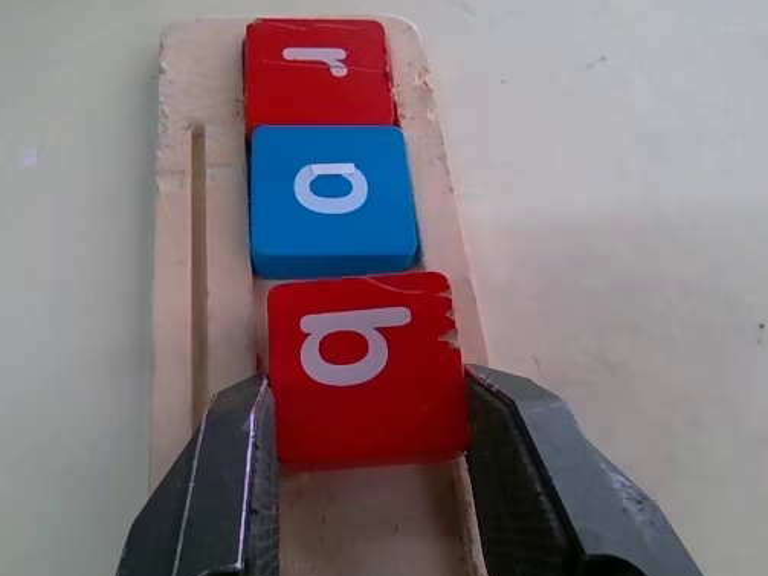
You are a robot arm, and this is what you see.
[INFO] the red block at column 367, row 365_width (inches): 1.2
